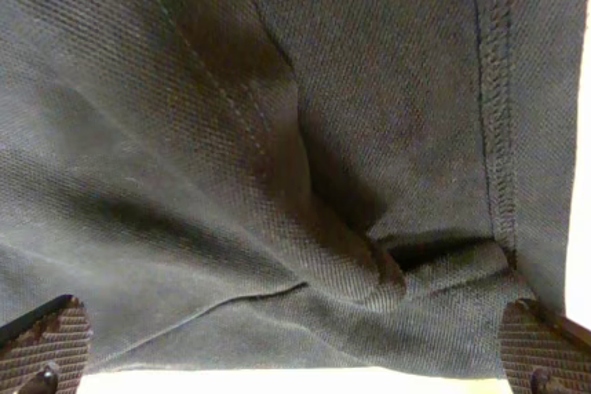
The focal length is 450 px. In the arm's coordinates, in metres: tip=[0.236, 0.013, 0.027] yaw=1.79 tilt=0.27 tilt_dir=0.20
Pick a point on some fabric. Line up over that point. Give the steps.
Fabric: at (216, 126)
Where the gripper would land: (293, 261)
Gap right in the image ~ -0.015 m
Gap up in the image ~ 0.036 m
Image right, in the arm's axes = (cos(yaw), sin(yaw)) = (cos(1.79), sin(1.79)) = (-0.217, 0.976)
Image up, in the arm's axes = (-sin(yaw), cos(yaw)) = (-0.976, -0.217)
Move = gap right * image right + gap up * image up = -0.015 * (-0.217, 0.976) + 0.036 * (-0.976, -0.217) = (-0.032, -0.022) m
New position = tip + move = (0.236, 0.013) + (-0.032, -0.022) = (0.204, -0.009) m
Distance to move = sqrt((-0.032)**2 + (-0.022)**2) = 0.039 m
Lined up to begin with (within 0.02 m)? 0.039 >= 0.02, so no
